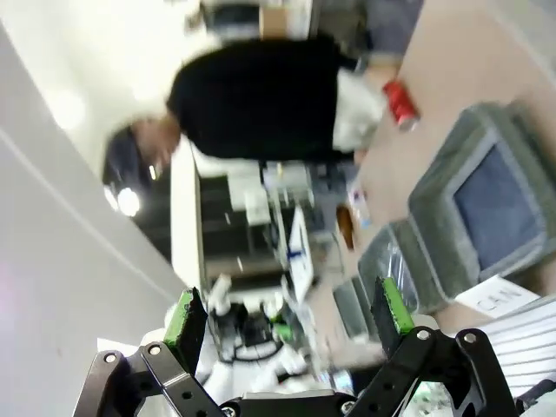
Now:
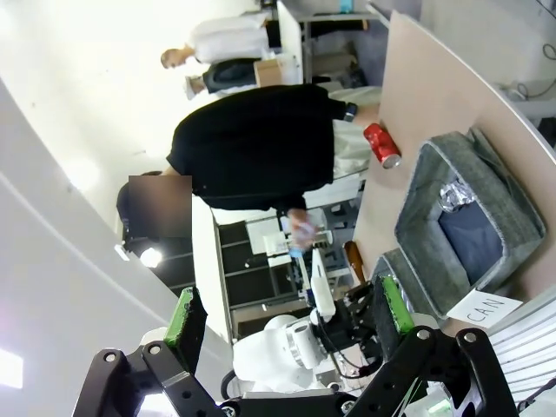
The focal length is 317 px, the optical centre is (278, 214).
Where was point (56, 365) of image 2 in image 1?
[25, 311]
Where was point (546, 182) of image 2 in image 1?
out of view
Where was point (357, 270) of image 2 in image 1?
[346, 236]
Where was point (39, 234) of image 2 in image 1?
[17, 173]
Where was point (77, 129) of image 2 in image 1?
[67, 66]
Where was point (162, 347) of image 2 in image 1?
on the gripper
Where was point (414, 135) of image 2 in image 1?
[439, 99]
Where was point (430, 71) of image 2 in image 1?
[469, 38]
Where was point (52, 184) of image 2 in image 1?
[35, 121]
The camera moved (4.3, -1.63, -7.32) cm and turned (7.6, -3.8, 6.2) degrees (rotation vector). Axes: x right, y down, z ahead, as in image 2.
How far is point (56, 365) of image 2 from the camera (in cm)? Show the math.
Same point in image 1: (25, 311)
Lens distortion: too large to triangulate
Depth by eye ≈ 151.5 cm
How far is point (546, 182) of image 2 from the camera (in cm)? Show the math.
Same point in image 1: out of view, so can't triangulate
Depth by eye ≈ 31.0 cm
